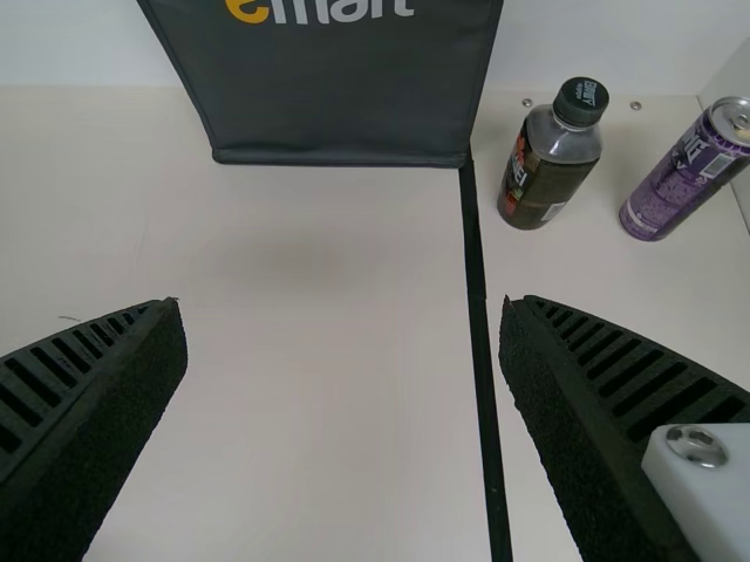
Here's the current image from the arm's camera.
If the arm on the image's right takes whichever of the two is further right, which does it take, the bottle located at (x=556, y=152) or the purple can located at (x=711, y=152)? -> The purple can.
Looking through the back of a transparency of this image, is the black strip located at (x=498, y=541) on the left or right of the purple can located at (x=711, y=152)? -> Right.
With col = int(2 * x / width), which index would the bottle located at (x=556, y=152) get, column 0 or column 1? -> Column 1.
